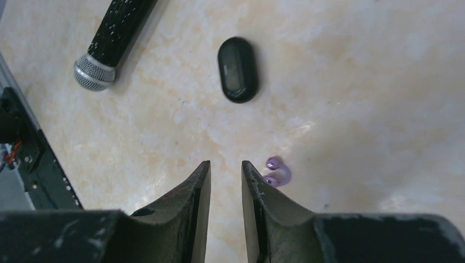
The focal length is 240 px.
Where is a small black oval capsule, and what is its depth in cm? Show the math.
Position in the image: (236, 56)
Edges: (233, 37), (243, 102)
Apparent span = sqrt((243 - 233)**2 + (102 - 37)**2) = 66 px
Actual span ~ 6.4 cm
Distance from the camera = focal length * actual span / apparent span = 240 * 6.4 / 66 = 23.3 cm
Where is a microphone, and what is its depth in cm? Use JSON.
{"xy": [128, 12], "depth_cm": 29.2}
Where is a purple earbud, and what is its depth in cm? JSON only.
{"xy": [275, 164], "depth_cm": 23.5}
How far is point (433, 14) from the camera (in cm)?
17.7
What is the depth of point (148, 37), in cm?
31.6
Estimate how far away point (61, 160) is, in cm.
42.2
